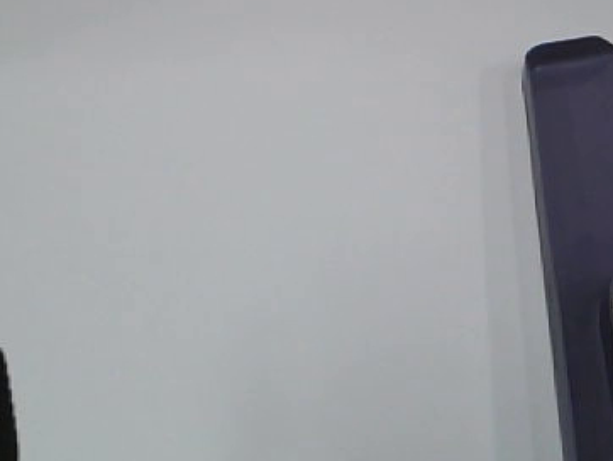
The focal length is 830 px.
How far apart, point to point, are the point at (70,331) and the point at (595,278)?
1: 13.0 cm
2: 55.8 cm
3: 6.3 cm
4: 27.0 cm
4: 27.0 cm
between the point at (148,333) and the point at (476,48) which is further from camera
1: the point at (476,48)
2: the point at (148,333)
1: the point at (476,48)
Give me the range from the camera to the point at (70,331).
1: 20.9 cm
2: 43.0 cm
2: 43.0 cm
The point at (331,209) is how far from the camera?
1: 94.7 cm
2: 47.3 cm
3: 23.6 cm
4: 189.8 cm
2: 47.3 cm
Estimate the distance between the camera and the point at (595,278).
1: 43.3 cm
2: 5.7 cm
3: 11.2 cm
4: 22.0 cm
1: 43.3 cm
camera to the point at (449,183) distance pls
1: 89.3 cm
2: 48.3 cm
2: 48.3 cm
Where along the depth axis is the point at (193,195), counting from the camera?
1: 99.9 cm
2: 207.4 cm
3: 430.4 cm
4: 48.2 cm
4: 48.2 cm
